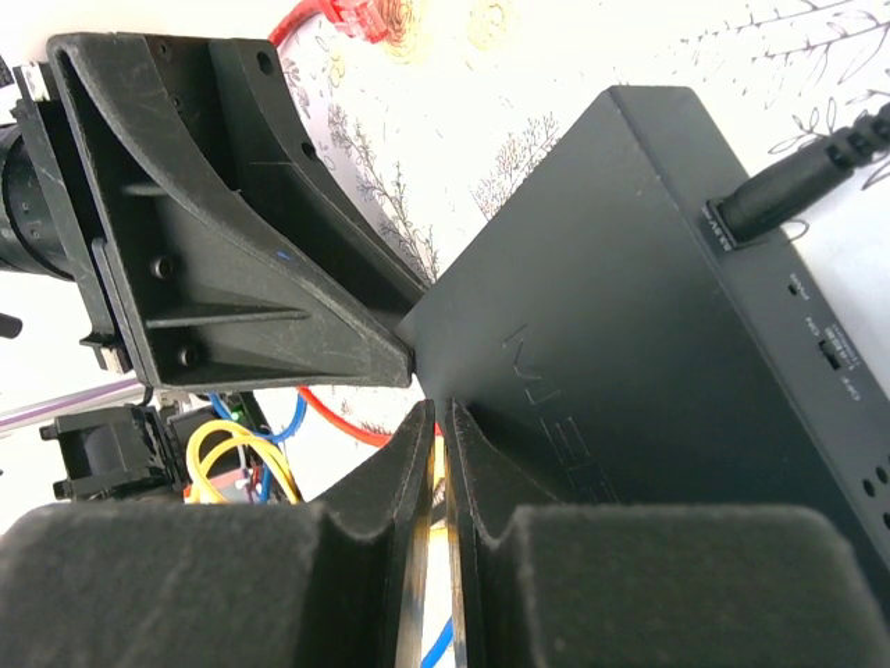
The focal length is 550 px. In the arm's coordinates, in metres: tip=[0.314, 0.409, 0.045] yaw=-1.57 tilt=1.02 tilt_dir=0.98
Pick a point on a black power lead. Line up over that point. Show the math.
Black power lead: pixel (793, 184)
Where the gripper would land: (450, 407)
Offset right in the picture ≈ 0.071 m
Offset up in the picture ≈ 0.064 m
Picture right, in the arm's axes = (cos(yaw), sin(yaw)) = (cos(-1.57), sin(-1.57)) = (0.001, -1.000)
Picture up, in the arm's axes = (-sin(yaw), cos(yaw)) = (1.000, 0.001)
Move = offset right · picture right + offset up · picture up = 0.071 · (0.001, -1.000) + 0.064 · (1.000, 0.001) = (0.064, -0.071) m
New position = tip + move = (0.314, 0.409) + (0.064, -0.071) = (0.378, 0.338) m
Length of the move = √(0.064² + (-0.071)²) = 0.096 m
Lined up already (within 0.02 m)? 0.096 ≥ 0.02, so no
